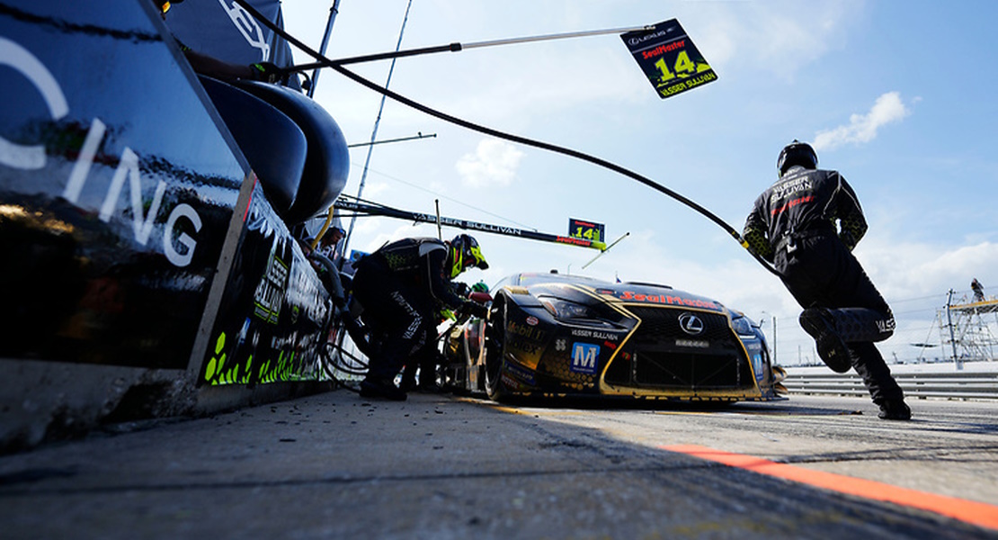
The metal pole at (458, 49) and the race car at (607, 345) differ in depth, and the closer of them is the metal pole.
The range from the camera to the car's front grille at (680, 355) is 363 cm.
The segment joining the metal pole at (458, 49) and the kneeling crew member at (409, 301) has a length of 182 cm.
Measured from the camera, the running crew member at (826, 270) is 316 cm away.
